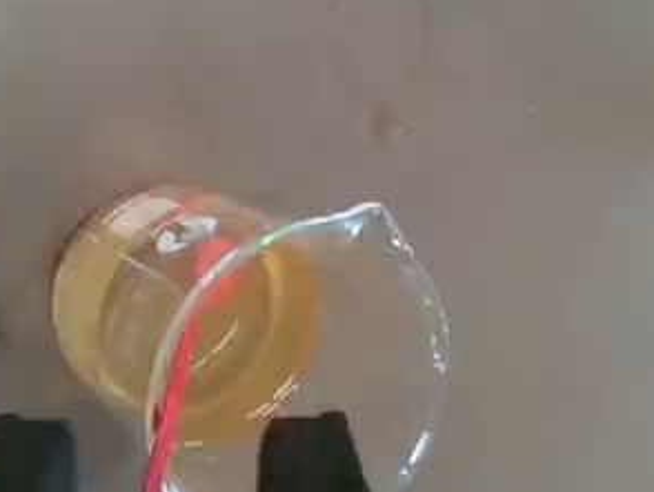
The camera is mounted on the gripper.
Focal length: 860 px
Along the camera's viewing axis, the measuring cup at (243, 359) is 25.3 cm out.
The spot at pixel (439, 183) sits deeper in the scene than the spot at pixel (96, 230), by 8.1 cm.
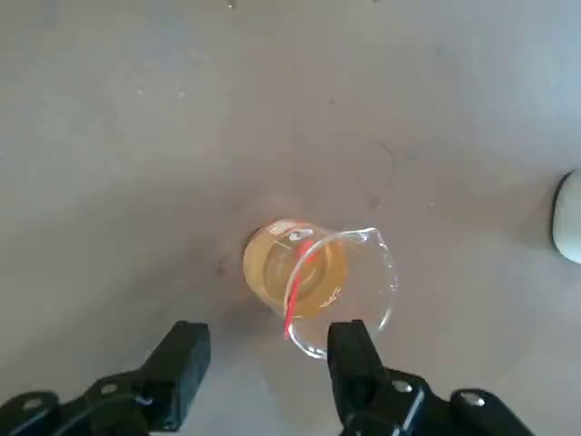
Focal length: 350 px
Along the camera's viewing axis, the measuring cup at (318, 282) is 26.7 cm out.
The spot at pixel (160, 203) sits deeper in the scene than the spot at pixel (305, 258), by 5.0 cm.
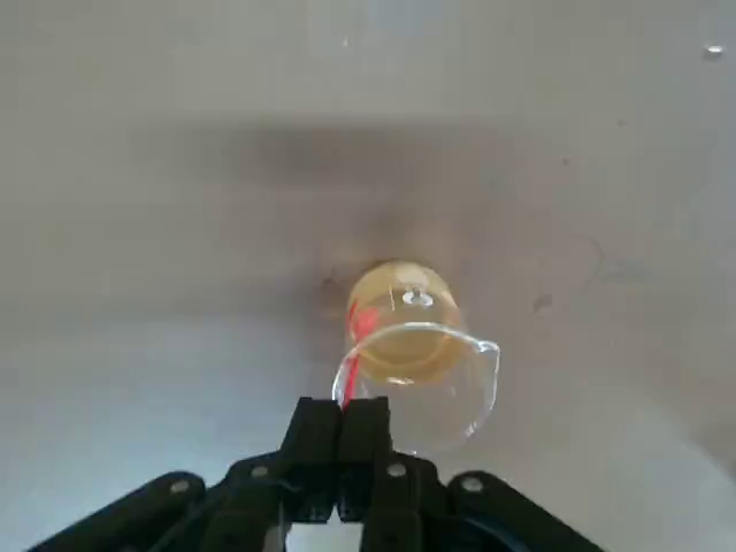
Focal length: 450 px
Along the camera's viewing axis, the spot at pixel (196, 257) is 27.5 cm out.
The spot at pixel (583, 521) sits deeper in the scene than the spot at pixel (612, 146), by 15.7 cm.
